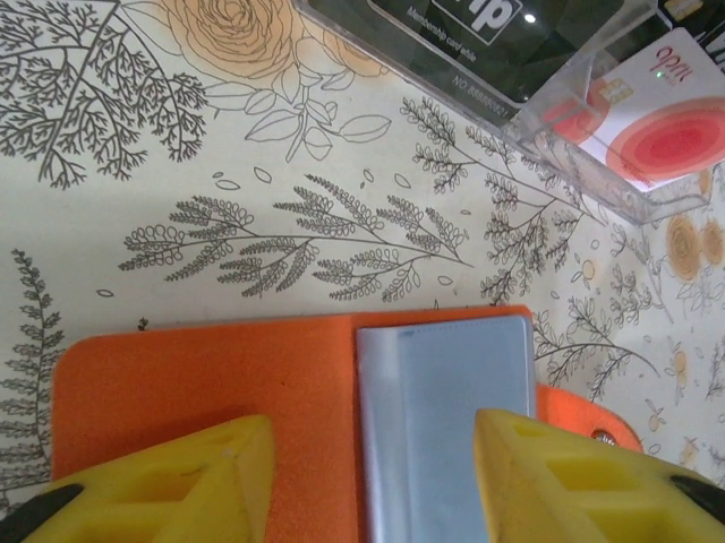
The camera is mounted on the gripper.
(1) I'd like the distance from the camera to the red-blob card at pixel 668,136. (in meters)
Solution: 0.186 meters
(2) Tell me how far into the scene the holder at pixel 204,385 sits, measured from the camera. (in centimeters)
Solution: 9.9 centimeters
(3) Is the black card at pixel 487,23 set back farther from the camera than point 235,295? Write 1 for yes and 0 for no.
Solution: 1
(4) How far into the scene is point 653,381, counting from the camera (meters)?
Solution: 0.222 meters
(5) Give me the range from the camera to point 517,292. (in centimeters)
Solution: 17.3 centimeters
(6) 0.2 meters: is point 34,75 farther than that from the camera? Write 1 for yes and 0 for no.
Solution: 0
